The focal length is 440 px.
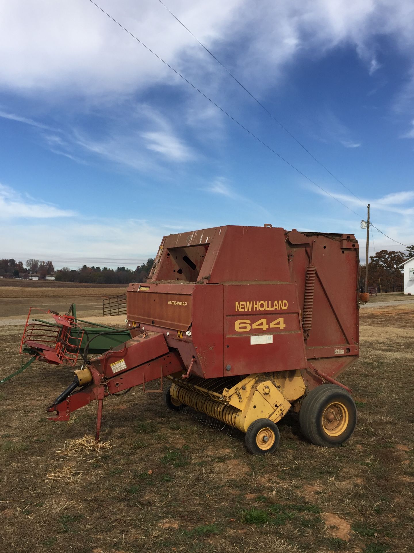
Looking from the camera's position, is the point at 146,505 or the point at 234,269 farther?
the point at 234,269

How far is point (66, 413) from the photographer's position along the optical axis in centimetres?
505

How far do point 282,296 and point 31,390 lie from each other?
224 inches

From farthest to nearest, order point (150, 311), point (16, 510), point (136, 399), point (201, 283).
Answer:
point (136, 399) > point (150, 311) > point (201, 283) > point (16, 510)

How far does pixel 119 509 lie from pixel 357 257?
457 cm

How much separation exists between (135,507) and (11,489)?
1305 millimetres

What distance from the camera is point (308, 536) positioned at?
11.4 feet

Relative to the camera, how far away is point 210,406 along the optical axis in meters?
5.92

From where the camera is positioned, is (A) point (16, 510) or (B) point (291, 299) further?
(B) point (291, 299)

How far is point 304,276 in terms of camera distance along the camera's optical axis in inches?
233

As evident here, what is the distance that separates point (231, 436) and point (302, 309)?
6.23 feet

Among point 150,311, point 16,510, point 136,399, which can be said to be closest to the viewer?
point 16,510

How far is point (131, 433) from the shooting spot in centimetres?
589

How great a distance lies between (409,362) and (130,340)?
326 inches

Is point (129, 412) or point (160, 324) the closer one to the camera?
point (160, 324)

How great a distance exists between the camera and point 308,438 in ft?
18.0

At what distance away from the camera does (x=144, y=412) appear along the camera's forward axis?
6.96 meters

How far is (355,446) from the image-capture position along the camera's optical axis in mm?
5508

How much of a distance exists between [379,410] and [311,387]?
1.92 meters

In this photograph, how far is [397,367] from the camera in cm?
1061

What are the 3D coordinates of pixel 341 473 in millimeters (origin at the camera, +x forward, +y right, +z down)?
(4684, 1423, 2087)

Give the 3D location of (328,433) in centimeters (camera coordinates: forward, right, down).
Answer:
(549, 151, 195)

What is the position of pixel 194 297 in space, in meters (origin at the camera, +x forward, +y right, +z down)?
(4.83, -0.14, 0.23)
